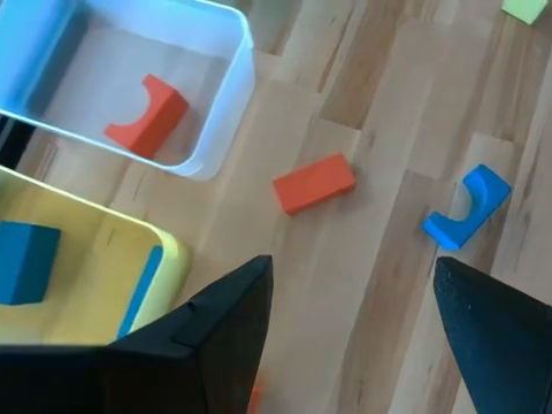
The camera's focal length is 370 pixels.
In a copy of this image mirrored left-to-right, is the red arch seen at column 146, row 114 to the left or right of the blue arch seen at column 480, row 216?
A) right
B) left
A

If x-coordinates increased from the right edge toward the left edge, would the red arch seen at column 146, row 114 have a higher x-coordinate than the blue block seen at column 20, row 263?
A) no
B) yes
A

In a mirrored copy of this image, which would be further left, the blue block seen at column 20, row 263 or the red block seen at column 315, row 185?
A) the blue block
B) the red block
B

Sweeping your eyes across from the right edge, would the blue arch seen at column 480, row 216 be seen before or after the midpoint?
A) before
B) after
A

In pixel coordinates where y counts downward from the top row, which of the blue block seen at column 20, row 263 or the red block seen at column 315, row 185 has the smaller y value?
A) the blue block
B) the red block
B

